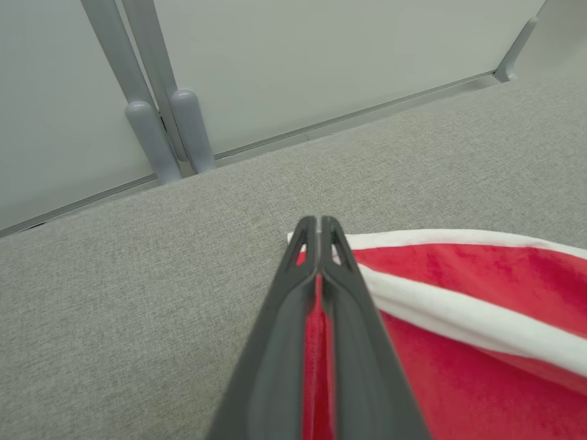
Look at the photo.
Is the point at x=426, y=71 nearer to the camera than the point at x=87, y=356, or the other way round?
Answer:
The point at x=87, y=356, I think.
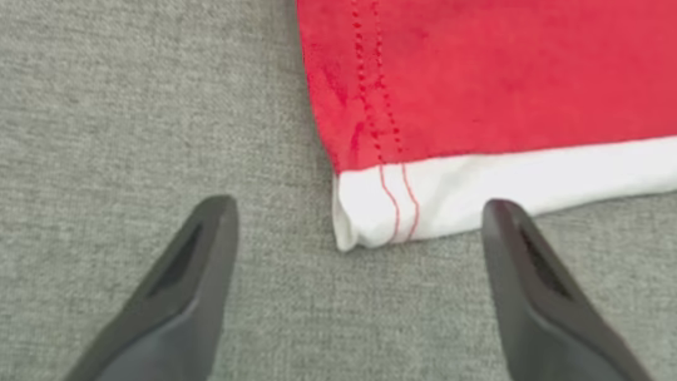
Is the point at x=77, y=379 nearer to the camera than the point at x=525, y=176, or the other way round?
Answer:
The point at x=77, y=379, I think.
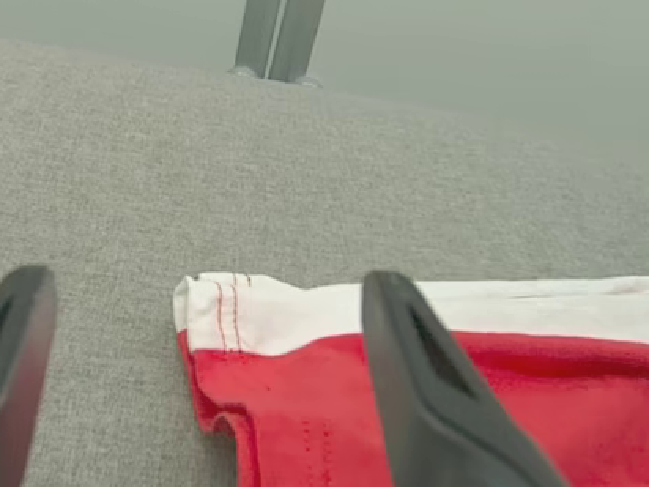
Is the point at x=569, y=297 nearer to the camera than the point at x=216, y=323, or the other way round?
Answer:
The point at x=216, y=323, I think.
